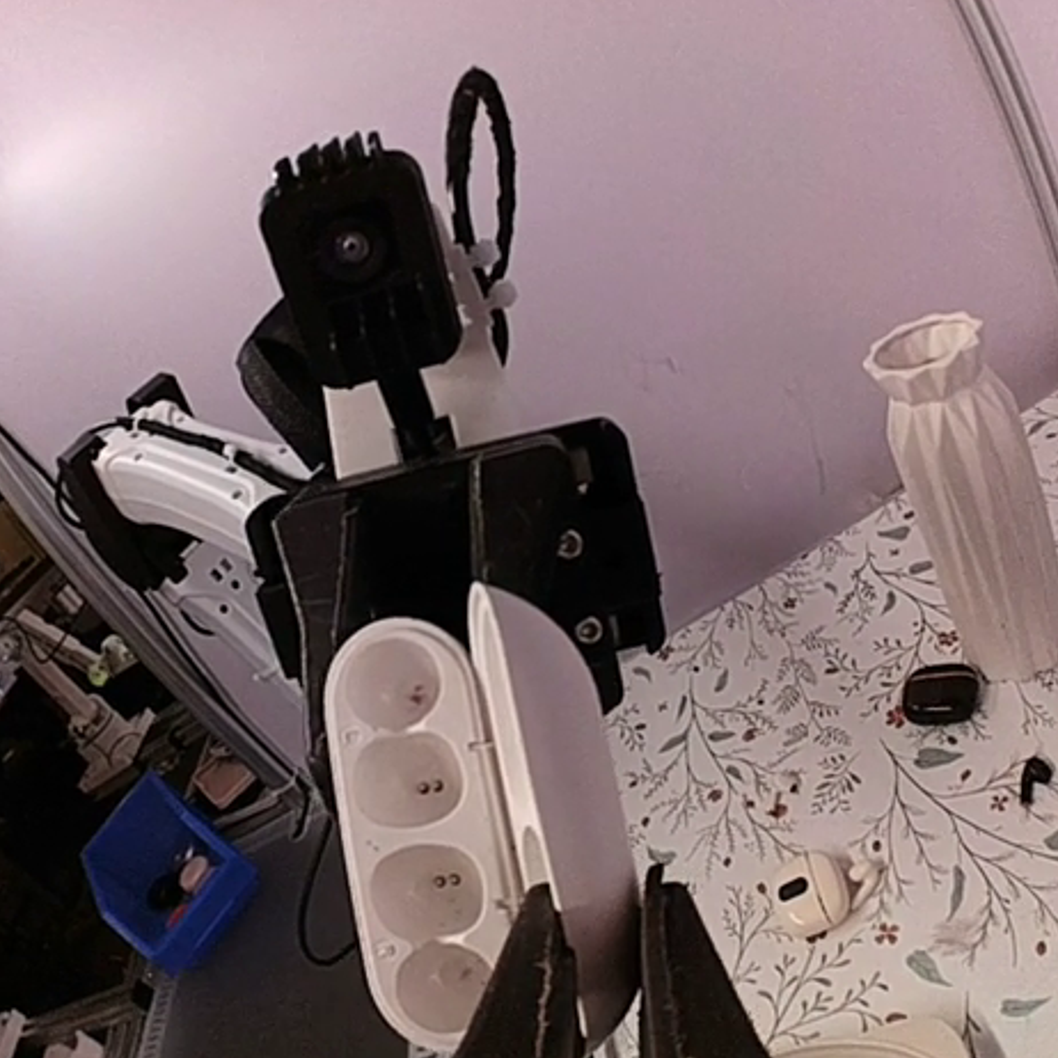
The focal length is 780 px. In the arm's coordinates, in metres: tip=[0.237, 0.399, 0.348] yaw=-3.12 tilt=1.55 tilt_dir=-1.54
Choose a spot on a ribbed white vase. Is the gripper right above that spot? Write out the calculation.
Ribbed white vase: at (976, 488)
Where the gripper would land: (609, 915)
Offset right in the picture: about 0.140 m
Offset up in the picture: about 0.299 m
Picture right, in the arm's axes = (cos(yaw), sin(yaw)) = (cos(-3.12), sin(-3.12)) = (-1.000, -0.022)
Picture up, in the arm's axes = (-sin(yaw), cos(yaw)) = (0.022, -1.000)
Move = offset right * picture right + offset up * picture up = 0.140 * (-1.000, -0.022) + 0.299 * (0.022, -1.000) = (-0.133, -0.302) m
Target = tip + move = (0.237, 0.399) + (-0.133, -0.302) = (0.104, 0.097) m
Distance to move = sqrt((-0.133)^2 + (-0.302)^2) = 0.330 m
Lined up (within 0.02 m)? 0.330 >= 0.02, so no
